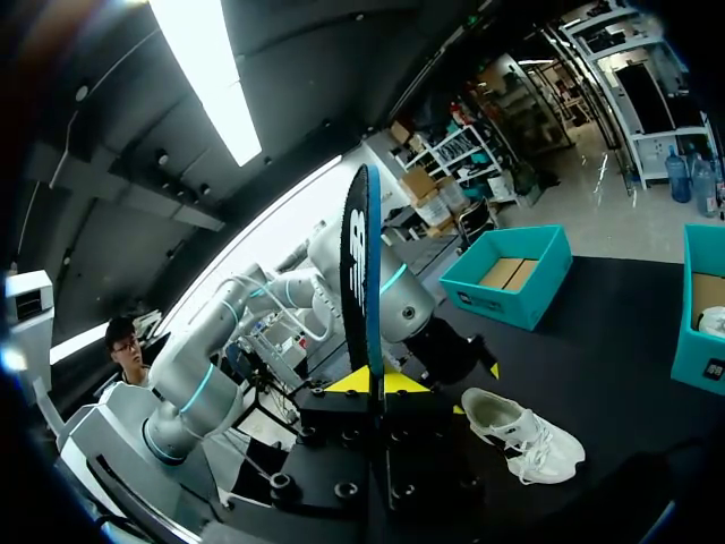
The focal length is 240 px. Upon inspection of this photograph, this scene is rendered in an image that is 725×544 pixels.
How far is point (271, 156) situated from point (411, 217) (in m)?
3.088

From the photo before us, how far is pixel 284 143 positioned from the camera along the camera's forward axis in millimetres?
3896

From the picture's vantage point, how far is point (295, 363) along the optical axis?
2.581 meters

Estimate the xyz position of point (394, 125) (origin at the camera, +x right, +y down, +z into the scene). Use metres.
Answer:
(0.340, -3.198, 4.204)

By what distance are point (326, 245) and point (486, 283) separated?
0.724 meters

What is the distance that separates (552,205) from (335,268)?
316.7 cm

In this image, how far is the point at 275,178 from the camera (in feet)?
14.075

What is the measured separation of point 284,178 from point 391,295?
195.10 inches

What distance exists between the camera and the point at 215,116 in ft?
3.444

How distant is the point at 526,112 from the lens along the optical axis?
3592mm

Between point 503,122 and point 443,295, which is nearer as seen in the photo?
point 443,295

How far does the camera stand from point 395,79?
2.912 meters

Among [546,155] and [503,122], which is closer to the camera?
[503,122]

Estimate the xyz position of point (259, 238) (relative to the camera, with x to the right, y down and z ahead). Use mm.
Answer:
(-2422, -832, 4404)

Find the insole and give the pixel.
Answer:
(360, 273)

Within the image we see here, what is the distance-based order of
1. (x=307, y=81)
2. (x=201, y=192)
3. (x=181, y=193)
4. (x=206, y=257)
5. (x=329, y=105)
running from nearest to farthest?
(x=181, y=193)
(x=307, y=81)
(x=201, y=192)
(x=329, y=105)
(x=206, y=257)

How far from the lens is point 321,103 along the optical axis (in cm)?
336.0

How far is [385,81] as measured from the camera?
304.1 cm
